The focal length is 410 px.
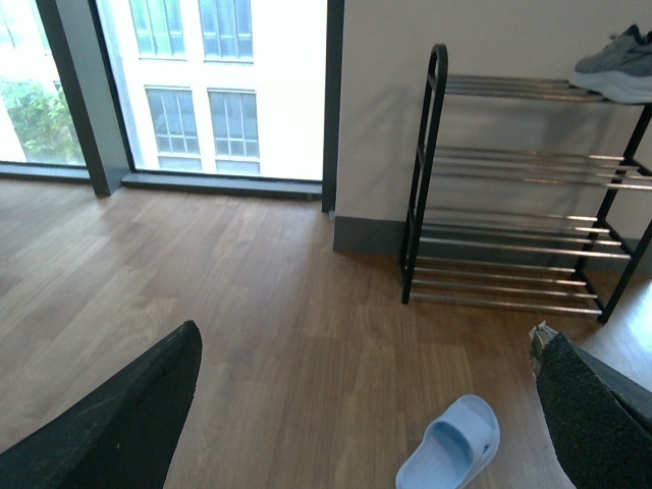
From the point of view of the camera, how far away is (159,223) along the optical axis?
1218 millimetres

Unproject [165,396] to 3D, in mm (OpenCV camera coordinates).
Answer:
(-33, 30, 82)

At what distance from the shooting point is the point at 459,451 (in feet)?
1.996

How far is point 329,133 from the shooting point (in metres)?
1.247

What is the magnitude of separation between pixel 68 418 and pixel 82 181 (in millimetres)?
1685

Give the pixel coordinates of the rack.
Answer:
(520, 164)

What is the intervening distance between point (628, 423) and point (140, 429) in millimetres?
87

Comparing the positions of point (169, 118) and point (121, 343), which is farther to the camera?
point (169, 118)

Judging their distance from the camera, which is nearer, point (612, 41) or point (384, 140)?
point (612, 41)

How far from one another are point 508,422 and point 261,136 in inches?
49.40

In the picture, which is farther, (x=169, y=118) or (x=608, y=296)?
(x=169, y=118)

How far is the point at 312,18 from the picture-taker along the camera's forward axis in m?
1.310

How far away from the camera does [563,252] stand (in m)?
1.029

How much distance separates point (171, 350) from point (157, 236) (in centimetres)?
115.9

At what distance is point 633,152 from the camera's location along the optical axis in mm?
913

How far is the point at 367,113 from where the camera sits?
98.4 centimetres

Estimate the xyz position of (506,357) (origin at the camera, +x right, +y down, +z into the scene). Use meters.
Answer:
(0.342, 0.203, 0.762)

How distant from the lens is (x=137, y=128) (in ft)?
5.139
